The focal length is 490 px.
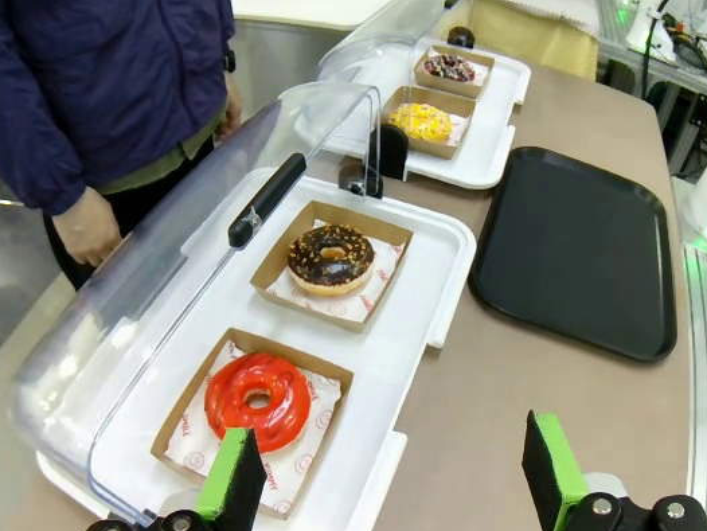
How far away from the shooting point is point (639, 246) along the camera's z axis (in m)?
0.597

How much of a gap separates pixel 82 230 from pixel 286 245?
0.308 meters

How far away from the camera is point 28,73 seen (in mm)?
463

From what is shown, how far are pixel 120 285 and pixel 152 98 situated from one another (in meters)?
0.424

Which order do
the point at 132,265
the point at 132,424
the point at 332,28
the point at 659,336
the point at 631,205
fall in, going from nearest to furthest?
the point at 132,265 < the point at 132,424 < the point at 659,336 < the point at 631,205 < the point at 332,28

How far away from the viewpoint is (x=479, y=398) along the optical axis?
0.444 m

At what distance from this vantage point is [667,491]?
0.372 metres

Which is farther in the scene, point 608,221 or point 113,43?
point 608,221

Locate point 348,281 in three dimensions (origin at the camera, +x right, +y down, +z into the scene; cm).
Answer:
(-0.5, 1.6, 49.7)

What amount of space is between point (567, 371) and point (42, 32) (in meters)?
0.711

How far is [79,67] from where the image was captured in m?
0.510

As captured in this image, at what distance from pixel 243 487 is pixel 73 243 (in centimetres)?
62.0

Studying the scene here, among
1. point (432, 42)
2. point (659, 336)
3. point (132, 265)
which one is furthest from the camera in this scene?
point (432, 42)

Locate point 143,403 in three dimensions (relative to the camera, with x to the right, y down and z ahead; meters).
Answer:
(-0.201, 0.130, 0.422)

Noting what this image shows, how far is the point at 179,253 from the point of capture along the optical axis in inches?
11.92

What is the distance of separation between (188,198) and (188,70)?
40.6cm

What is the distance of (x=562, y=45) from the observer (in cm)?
127.4

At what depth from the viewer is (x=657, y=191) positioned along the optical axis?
26.97 inches

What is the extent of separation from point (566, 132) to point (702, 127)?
1.300m

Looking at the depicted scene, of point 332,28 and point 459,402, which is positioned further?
point 332,28

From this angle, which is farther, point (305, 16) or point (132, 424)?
point (305, 16)

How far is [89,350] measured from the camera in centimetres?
26.0

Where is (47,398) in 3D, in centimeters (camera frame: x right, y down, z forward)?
(-18.1, 7.7, 24.1)
